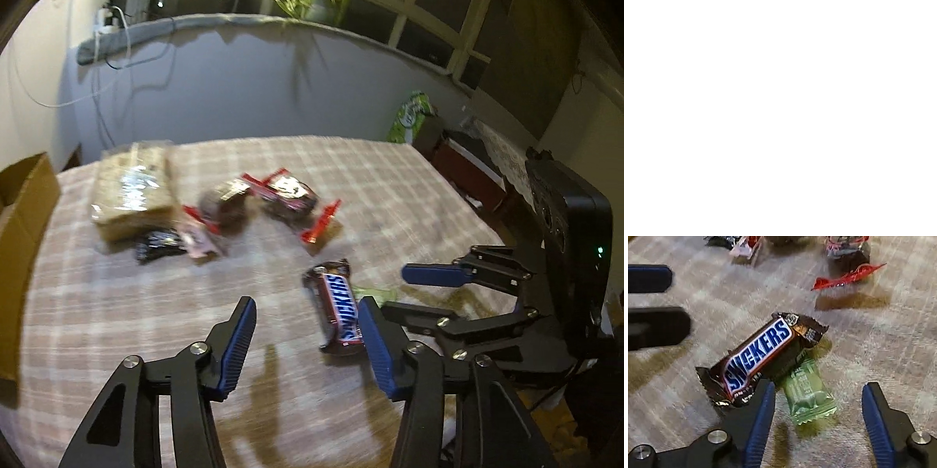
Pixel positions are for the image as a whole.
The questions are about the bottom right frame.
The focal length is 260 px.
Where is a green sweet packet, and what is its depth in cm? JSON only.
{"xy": [809, 397], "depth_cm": 13.6}
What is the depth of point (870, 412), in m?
0.10
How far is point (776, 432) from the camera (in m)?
0.14
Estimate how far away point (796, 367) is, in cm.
15.5
